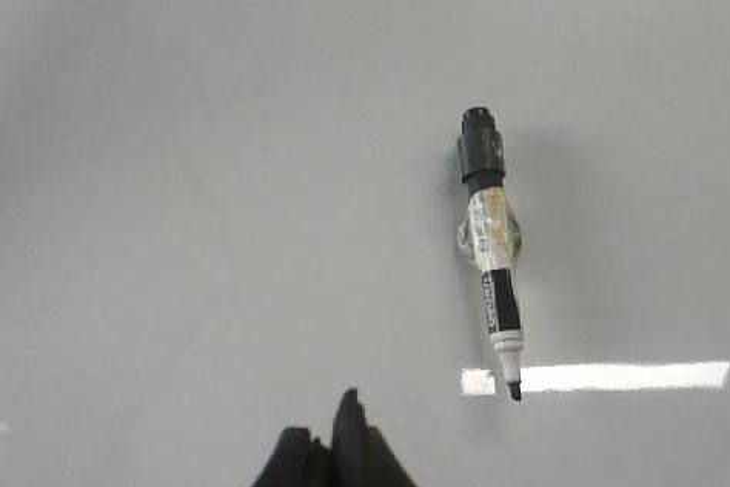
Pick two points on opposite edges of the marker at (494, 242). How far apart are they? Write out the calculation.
True size ≈ 12.3 cm
Endpoints: (468, 110), (520, 372)
Size in the image = √((520 − 468)² + (372 − 110)²) = 267 px
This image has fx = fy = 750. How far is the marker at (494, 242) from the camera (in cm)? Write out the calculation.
Distance = focal length × true size ÷ size in the image = 750 × 12.3 ÷ 267 = 34.6 cm
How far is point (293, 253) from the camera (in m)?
0.373
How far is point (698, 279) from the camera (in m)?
0.348
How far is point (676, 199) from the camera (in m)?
0.357
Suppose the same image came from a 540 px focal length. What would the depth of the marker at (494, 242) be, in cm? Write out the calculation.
Distance = focal length × true size ÷ size in the image = 540 × 12.3 ÷ 267 = 24.9 cm
